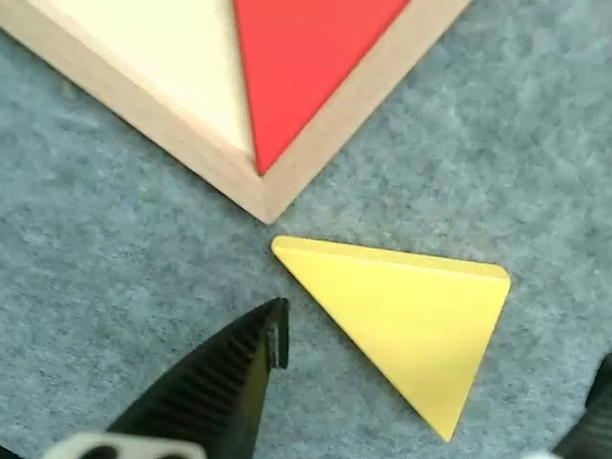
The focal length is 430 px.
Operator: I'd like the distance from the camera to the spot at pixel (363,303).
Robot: Seen from the camera, the spot at pixel (363,303) lies at a depth of 5.0 inches.
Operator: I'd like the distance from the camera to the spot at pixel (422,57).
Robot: Seen from the camera, the spot at pixel (422,57) lies at a depth of 4.1 inches.
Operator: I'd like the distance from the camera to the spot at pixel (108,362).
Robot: Seen from the camera, the spot at pixel (108,362) lies at a depth of 6.0 inches.
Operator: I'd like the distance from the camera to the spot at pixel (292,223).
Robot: Seen from the camera, the spot at pixel (292,223) lies at a depth of 4.9 inches.
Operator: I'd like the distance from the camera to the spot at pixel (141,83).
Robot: Seen from the camera, the spot at pixel (141,83) lies at a depth of 4.2 inches.
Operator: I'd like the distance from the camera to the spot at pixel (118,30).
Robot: Seen from the camera, the spot at pixel (118,30) lies at a depth of 4.0 inches.
